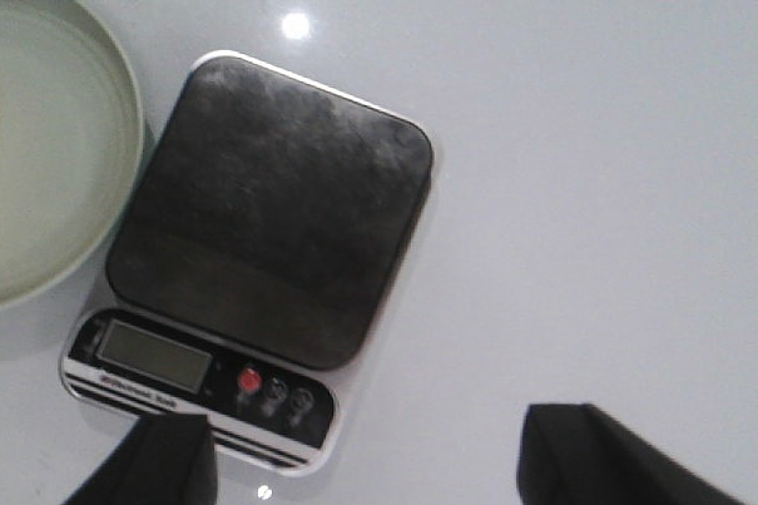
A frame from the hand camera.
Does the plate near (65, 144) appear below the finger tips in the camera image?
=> no
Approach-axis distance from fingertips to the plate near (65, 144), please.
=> 9.9 in
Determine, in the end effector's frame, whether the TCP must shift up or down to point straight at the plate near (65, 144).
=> up
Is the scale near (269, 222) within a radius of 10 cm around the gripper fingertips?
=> no
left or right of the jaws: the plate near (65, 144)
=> left
